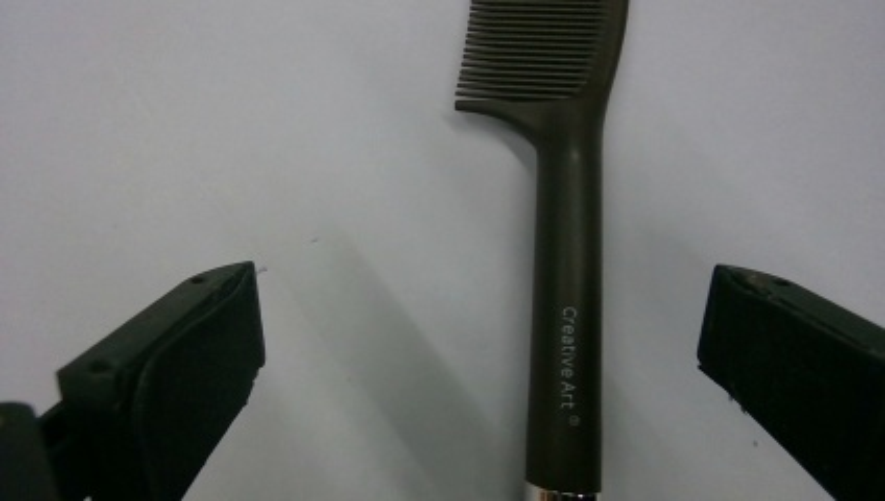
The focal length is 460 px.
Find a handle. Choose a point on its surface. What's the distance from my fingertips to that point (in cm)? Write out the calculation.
Where the fingertips would meet: at (477, 276), depth ≈ 11.2 cm
Handle: at (564, 464), depth ≈ 10.9 cm
Forward = object depth - fingertip depth = 10.9 - 11.2 = -0.3 cm
Right of the fingertips ≈ 2.1 cm
Down from the fingertips ≈ 4.5 cm
Distance = √(forward² + right² + down²) = √((-0.3)² + 2.1² + 4.5²) = 5.0 cm
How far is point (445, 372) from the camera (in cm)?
13.2
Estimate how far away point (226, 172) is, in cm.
14.2
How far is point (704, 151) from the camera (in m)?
0.144
